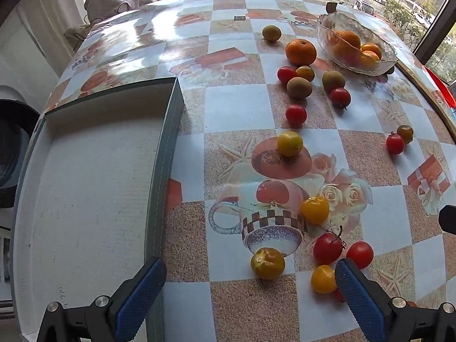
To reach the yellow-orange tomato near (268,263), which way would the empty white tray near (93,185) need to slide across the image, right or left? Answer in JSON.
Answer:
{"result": "right"}
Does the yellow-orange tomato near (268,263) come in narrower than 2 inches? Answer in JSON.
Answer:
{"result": true}
